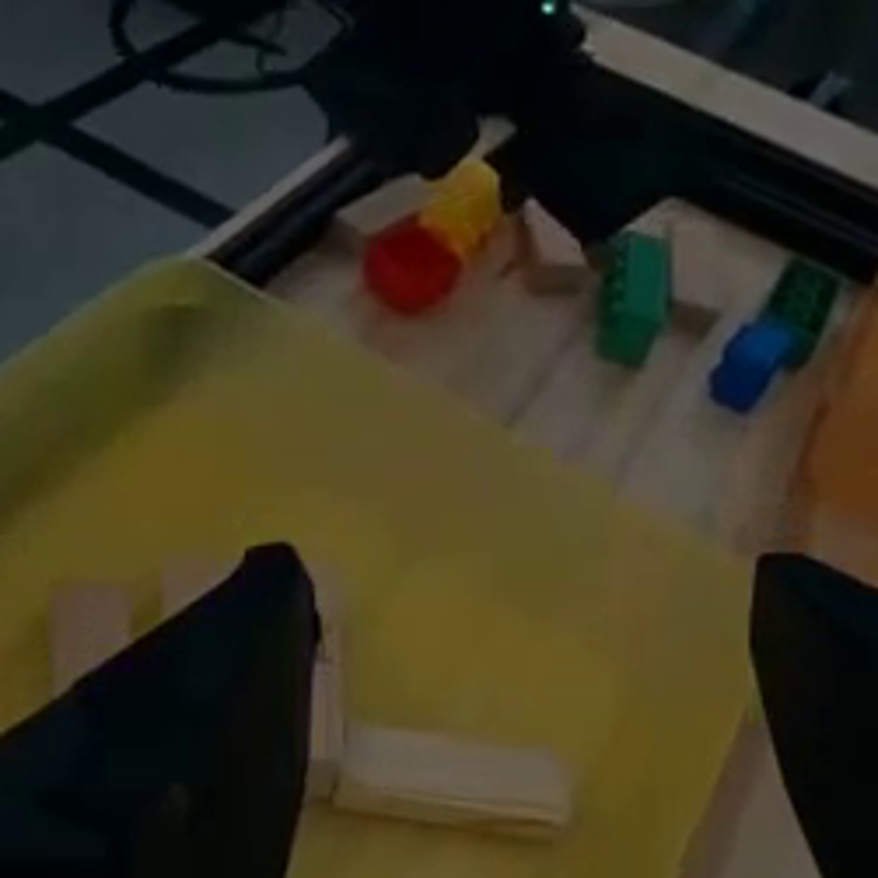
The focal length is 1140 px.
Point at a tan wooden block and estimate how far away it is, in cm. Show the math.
Position in the image: (435, 778)
Opposite edges: (341, 765), (573, 800)
Size in pixels = sqrt((573 - 341)^2 + (800 - 765)^2) = 235 px
Physical size: about 7.3 cm
Distance from the camera = focal length * physical size / size in pixels = 1140 * 7.3 / 235 = 35.4 cm
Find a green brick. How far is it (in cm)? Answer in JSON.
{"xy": [631, 306], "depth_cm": 52.2}
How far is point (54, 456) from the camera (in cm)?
40.9
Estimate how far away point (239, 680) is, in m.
0.077
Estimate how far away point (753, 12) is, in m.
2.885
